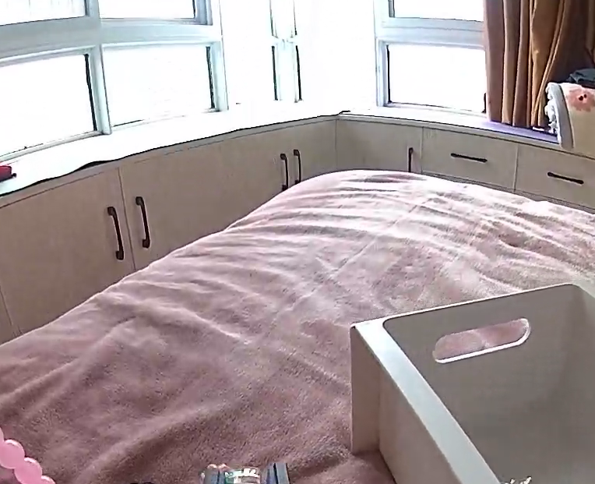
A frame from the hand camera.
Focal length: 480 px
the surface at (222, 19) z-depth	211.3 centimetres
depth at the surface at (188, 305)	46.7 centimetres
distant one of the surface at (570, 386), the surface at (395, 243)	the surface at (395, 243)
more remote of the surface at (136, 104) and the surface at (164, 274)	the surface at (136, 104)
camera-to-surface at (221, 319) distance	43.9 centimetres
